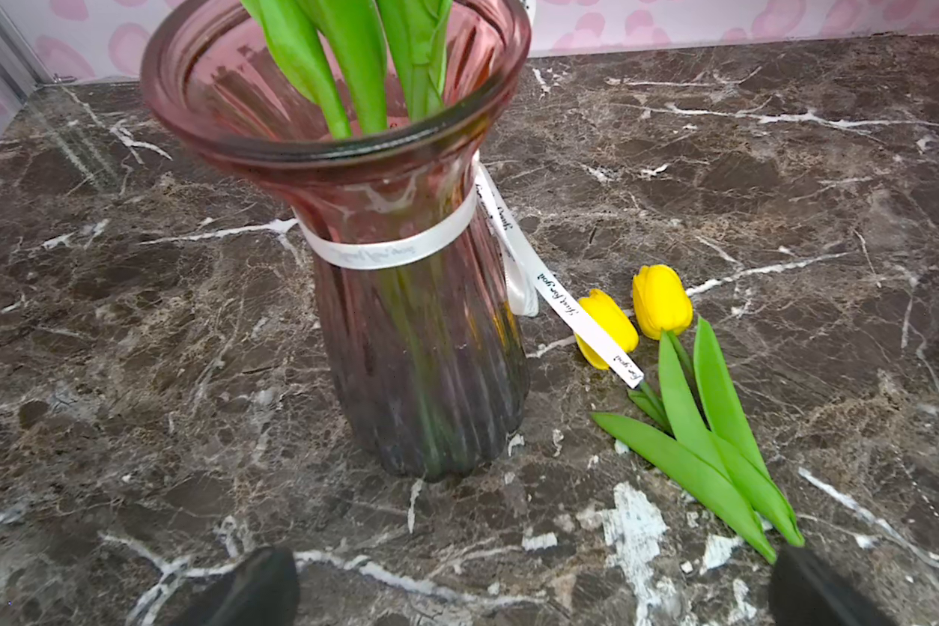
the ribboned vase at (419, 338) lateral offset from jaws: Left: 41 mm
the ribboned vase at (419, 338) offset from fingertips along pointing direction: 96 mm
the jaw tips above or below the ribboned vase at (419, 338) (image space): Below
